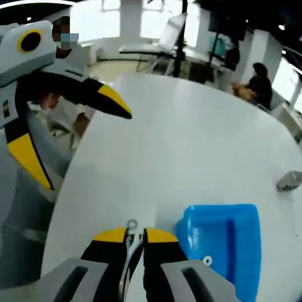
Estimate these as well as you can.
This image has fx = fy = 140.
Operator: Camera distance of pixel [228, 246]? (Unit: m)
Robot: 0.147m
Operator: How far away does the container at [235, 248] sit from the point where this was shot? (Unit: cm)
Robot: 14.2cm
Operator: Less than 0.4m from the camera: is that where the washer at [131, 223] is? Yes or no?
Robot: Yes
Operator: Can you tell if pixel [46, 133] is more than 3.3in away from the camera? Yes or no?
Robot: Yes
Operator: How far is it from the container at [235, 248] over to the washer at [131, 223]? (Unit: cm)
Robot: 17.5cm
